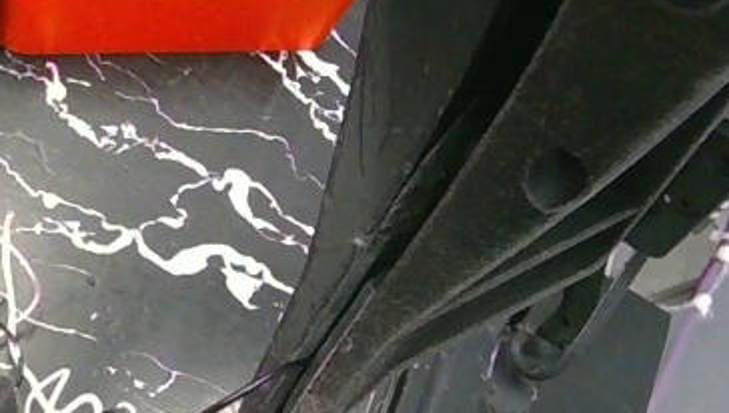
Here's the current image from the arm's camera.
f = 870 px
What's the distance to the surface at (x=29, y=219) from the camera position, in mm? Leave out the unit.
372

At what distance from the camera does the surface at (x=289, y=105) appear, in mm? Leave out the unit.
454

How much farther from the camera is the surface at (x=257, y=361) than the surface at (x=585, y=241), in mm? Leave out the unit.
213

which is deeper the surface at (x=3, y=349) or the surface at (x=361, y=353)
surface at (x=3, y=349)

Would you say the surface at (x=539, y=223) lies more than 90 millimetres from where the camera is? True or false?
True

